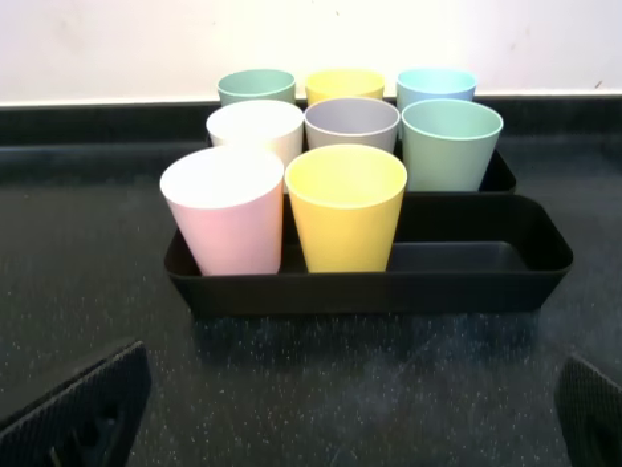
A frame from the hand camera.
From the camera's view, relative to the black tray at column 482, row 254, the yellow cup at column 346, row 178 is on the left.
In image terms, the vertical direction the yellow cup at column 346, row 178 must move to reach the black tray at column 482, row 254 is down.
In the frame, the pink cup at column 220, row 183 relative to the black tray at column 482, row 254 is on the left.
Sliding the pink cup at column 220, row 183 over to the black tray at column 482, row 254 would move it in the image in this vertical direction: down.
